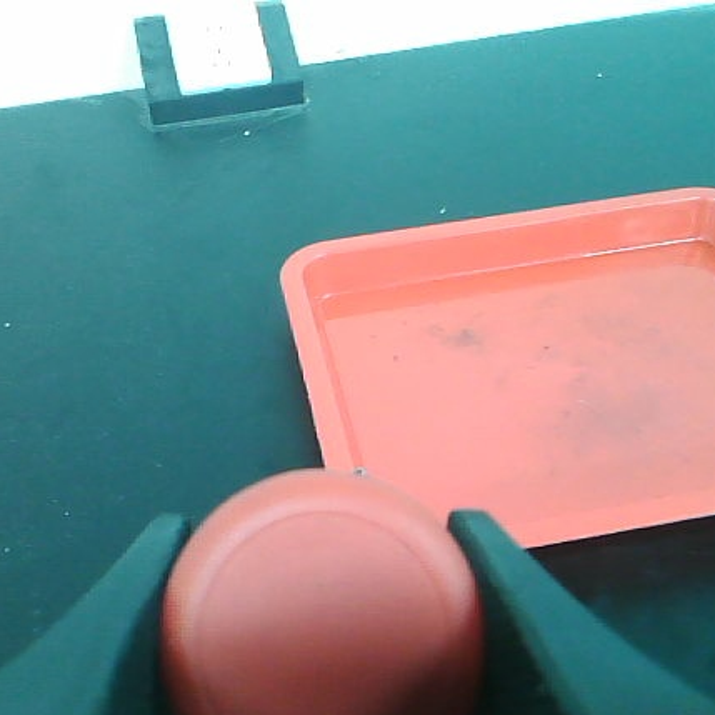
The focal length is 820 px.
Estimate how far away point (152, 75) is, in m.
0.76
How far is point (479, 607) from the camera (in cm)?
9.7
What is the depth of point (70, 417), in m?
0.49
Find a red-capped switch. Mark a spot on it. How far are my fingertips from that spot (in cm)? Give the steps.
Where the fingertips would meet: at (326, 568), depth ≈ 12.0 cm
Red-capped switch: at (325, 649), depth ≈ 9.5 cm
Forward = object depth - fingertip depth = 9.5 - 12.0 = -2.5 cm
Right of the fingertips ≈ 0.0 cm
Down from the fingertips ≈ 0.3 cm
Distance = sqrt(forward^2 + right^2 + down^2) = sqrt((-2.5)^2 + 0.0^2 + 0.3^2) = 2.5 cm
